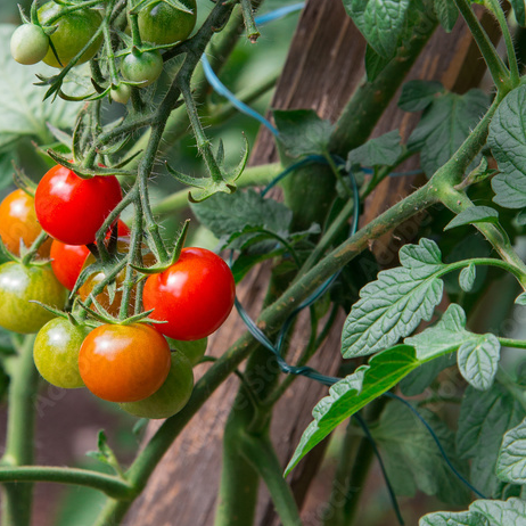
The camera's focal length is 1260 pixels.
**narrower than 20 cm, the tomato cluster seen at (99, 296)?**
Yes.

**How wide is the red cherry tomato seen at (124, 361) from the gripper's point of view in cm? Tell me briefly.**
roughly 2.9 cm

**What's the length of the vector from the tomato cluster seen at (99, 296) to the green unripe tomato seen at (22, 295) in cm? Tell me briefly.**
Straight line: 3.0 cm.

**Camera distance of the green unripe tomato seen at (22, 295) in cm? Answer in a sentence.**
It's 43.6 cm away.

